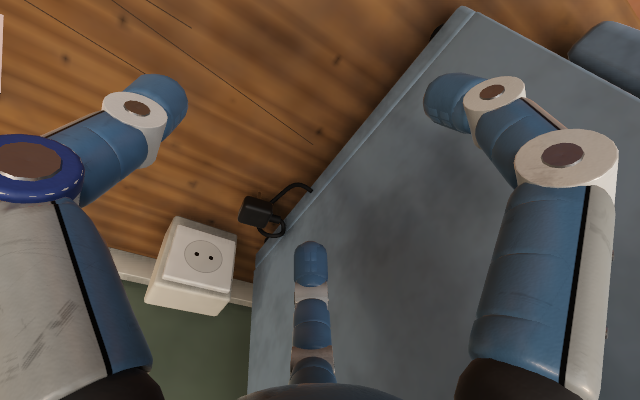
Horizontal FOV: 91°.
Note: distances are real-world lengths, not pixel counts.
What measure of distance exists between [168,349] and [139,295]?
3.69 inches

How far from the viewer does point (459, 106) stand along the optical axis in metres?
0.100

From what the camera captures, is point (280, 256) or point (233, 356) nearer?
point (280, 256)

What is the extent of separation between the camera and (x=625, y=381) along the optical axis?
12.0 cm

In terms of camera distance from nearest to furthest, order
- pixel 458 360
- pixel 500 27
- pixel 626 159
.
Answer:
pixel 626 159
pixel 458 360
pixel 500 27

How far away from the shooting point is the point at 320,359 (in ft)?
0.419

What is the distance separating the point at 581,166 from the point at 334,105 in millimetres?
318

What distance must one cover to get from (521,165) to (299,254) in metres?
0.116

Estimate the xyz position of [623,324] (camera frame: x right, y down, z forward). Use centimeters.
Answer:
(12.0, 4.9, 12.6)

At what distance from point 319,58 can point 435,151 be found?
0.160 meters

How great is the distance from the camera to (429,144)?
0.257 meters

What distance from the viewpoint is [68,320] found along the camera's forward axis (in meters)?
0.048

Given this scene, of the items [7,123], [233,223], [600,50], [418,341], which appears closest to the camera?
[418,341]

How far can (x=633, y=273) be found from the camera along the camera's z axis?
129 millimetres

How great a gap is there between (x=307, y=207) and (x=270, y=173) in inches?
2.65

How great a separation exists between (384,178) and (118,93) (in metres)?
0.233

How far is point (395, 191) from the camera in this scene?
27.2 cm

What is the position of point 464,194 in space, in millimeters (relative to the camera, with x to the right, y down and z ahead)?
(96, -4, 211)

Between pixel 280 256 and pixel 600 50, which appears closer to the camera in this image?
pixel 600 50

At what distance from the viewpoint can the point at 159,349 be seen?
45.2cm

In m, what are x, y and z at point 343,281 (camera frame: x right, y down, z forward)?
(0.021, 0.074, 0.288)

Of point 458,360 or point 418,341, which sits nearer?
point 458,360

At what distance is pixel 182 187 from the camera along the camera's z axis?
42.0 cm
